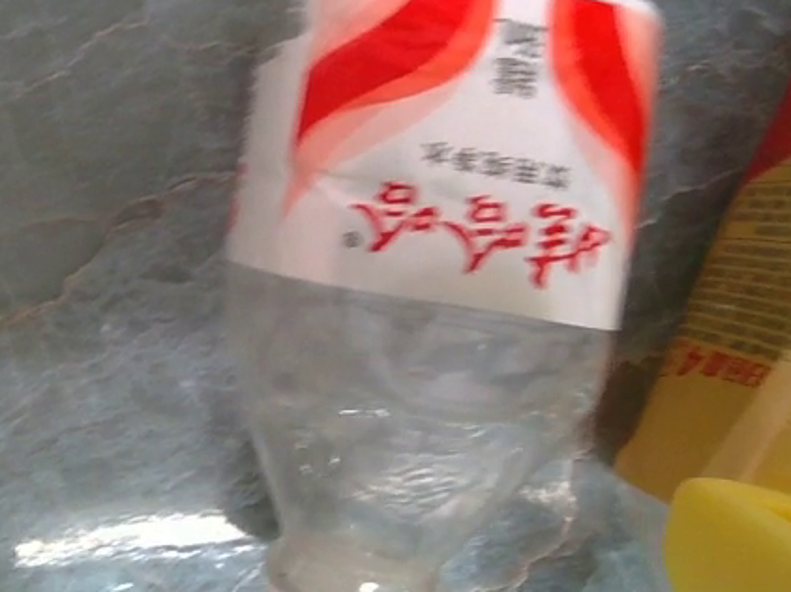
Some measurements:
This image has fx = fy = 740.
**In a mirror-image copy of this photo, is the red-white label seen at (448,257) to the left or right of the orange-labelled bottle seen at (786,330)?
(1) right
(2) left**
1

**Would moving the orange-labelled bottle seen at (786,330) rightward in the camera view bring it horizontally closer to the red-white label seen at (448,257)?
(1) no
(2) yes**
1

